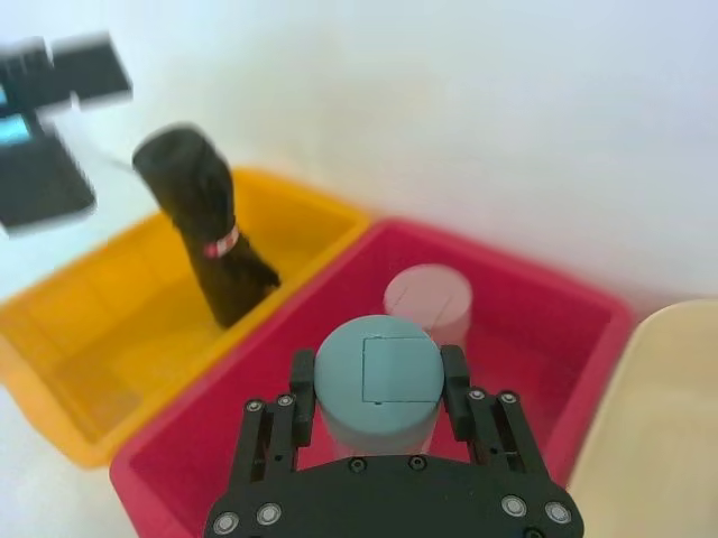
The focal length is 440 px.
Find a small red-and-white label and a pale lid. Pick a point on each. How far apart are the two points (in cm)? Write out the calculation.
Small red-and-white label: at (221, 241), depth ~ 30.0 cm
Pale lid: at (427, 300), depth ~ 25.3 cm
Gap in the image plane ~ 13.8 cm
Depth gap = 30.0 - 25.3 = 4.7 cm
Total distance = sqrt(gap in the image plane**2 + depth gap**2) = sqrt(13.8**2 + 4.7**2) = 14.6 cm
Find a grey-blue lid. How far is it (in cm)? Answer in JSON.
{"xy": [376, 387], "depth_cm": 15.7}
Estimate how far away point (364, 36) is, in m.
0.279
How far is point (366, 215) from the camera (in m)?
0.347
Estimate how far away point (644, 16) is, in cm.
18.9
